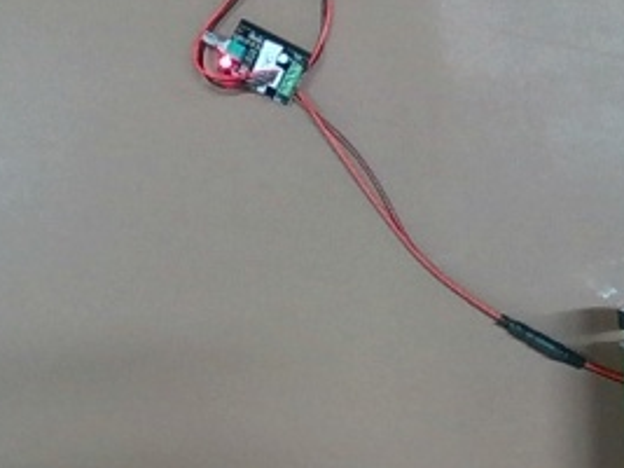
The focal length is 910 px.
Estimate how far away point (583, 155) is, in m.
0.559
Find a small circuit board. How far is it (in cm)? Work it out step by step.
Location: (265, 59)
Edge pixels: (224, 43), (299, 80)
Apparent span = sqrt((299 - 224)^2 + (80 - 43)^2) = 84 px
True span ≈ 5.2 cm
Distance from the camera = focal length * true span / apparent span = 910 * 5.2 / 84 = 56.3 cm
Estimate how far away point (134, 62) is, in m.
0.569
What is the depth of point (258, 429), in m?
0.593
